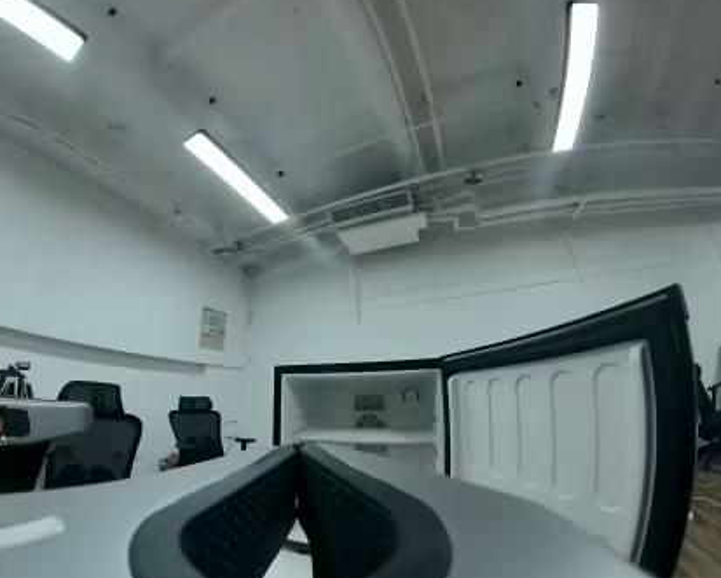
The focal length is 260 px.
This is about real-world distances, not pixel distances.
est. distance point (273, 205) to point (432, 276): 1.92 m
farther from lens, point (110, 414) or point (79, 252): Point (79, 252)
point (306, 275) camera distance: 3.67 m
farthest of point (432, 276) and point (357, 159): Point (432, 276)
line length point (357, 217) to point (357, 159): 0.61 m
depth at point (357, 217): 2.76 m
